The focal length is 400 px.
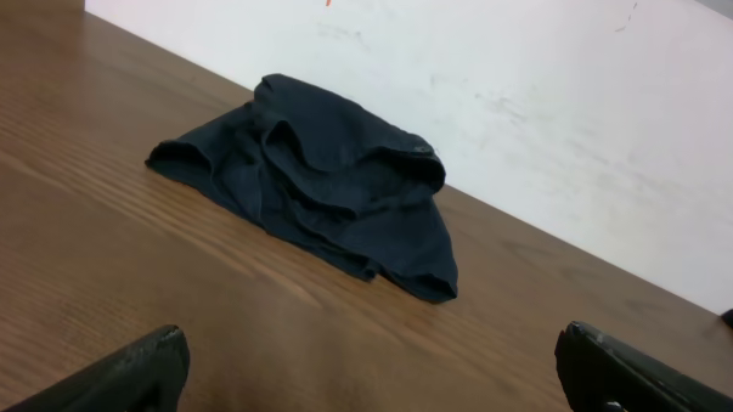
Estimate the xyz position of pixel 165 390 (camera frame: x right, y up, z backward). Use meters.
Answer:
(-0.044, -0.040, -0.087)

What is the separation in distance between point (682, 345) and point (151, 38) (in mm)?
879

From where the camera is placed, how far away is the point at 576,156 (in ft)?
1.872

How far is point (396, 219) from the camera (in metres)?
0.419

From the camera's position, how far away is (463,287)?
1.381 feet

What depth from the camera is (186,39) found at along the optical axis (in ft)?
1.979

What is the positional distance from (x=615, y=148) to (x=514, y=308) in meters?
0.302

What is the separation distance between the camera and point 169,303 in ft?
0.888

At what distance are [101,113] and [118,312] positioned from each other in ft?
0.859

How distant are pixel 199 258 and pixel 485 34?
0.448 metres

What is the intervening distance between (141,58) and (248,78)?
0.146 m

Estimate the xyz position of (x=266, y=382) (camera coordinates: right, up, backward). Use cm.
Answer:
(-6.4, -11.3, -25.3)

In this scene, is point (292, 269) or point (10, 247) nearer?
point (10, 247)

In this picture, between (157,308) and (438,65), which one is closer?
(157,308)

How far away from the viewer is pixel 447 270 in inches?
15.11

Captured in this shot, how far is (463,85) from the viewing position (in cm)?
55.6

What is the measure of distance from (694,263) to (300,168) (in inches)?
25.01

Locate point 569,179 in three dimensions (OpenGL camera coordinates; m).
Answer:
(0.306, 0.040, -0.587)

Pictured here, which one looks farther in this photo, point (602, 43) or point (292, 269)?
point (602, 43)

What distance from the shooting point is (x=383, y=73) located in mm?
570

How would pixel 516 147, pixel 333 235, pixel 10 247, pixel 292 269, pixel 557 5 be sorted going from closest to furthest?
pixel 10 247 → pixel 292 269 → pixel 333 235 → pixel 557 5 → pixel 516 147

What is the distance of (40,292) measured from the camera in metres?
0.243

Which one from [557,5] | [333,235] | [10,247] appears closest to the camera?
[10,247]
